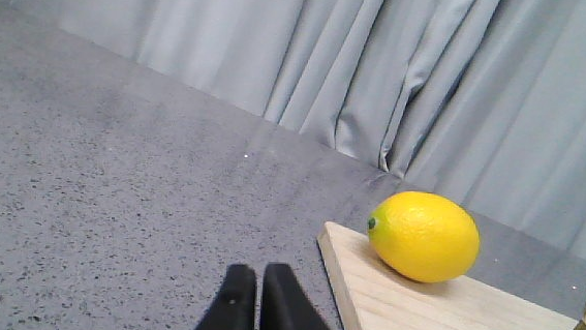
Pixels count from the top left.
Q: Planning a pinch grasp on the lemon @ 423,236: how wide is it?
A: It measures about 8.2 centimeters.
